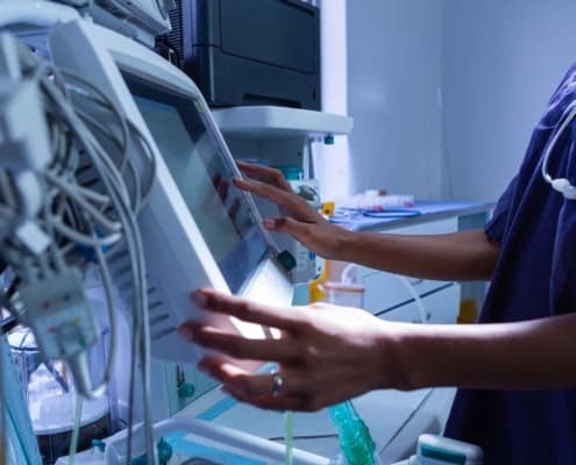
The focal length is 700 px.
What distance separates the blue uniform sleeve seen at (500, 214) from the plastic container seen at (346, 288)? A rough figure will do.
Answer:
40 cm
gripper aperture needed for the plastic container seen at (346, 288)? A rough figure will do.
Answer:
7 cm
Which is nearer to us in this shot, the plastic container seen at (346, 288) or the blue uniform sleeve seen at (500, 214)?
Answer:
the blue uniform sleeve
